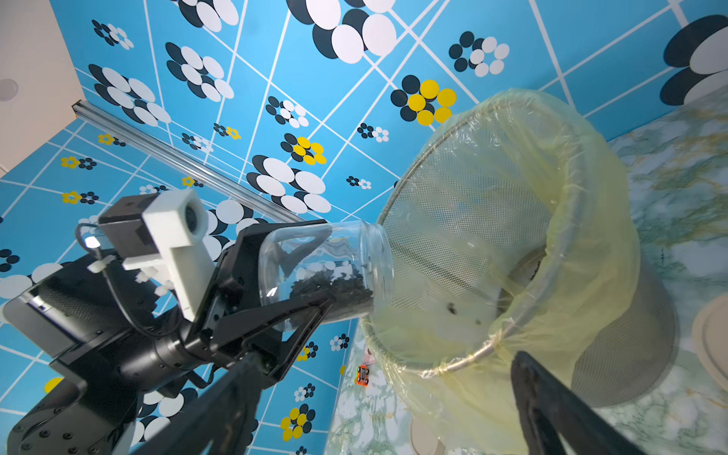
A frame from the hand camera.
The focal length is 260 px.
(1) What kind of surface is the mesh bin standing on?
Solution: A marble-patterned surface
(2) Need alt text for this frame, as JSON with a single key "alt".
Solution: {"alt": "A black robot gripper holds a clear jar of dark bits at the mouth of a mesh bin lined with a yellow bag, by a blue floral wall."}
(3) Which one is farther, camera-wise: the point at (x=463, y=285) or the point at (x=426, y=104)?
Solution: The point at (x=426, y=104)
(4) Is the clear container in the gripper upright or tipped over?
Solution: Tipped on its side
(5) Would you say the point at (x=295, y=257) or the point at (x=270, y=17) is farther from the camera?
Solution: The point at (x=270, y=17)
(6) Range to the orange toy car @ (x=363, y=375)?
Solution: 27.2 inches
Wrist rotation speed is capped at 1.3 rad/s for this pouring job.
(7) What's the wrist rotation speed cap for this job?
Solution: The wrist rotation speed is capped at 1.3 rad/s.
